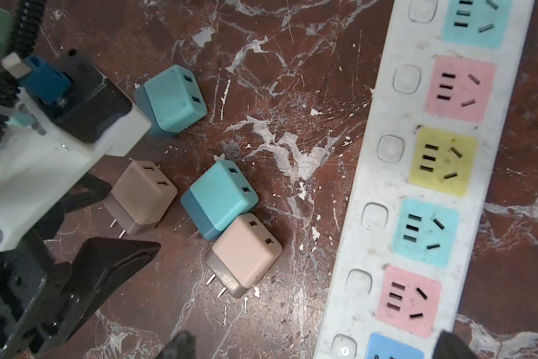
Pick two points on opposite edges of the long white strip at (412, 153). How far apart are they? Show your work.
Real span: about 7.8 cm
Opposite edges: (363, 141), (491, 172)
Span in the image = sqrt((491 - 363)^2 + (172 - 141)^2) = 132 px
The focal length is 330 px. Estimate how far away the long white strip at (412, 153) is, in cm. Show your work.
Distance = focal length * real span / span in the image = 330 * 7.8 / 132 = 19.5 cm
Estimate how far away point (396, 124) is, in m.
0.207
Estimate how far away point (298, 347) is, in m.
0.255
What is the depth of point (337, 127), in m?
0.249
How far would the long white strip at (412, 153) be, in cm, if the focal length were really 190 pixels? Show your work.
Distance = focal length * real span / span in the image = 190 * 7.8 / 132 = 11.2 cm
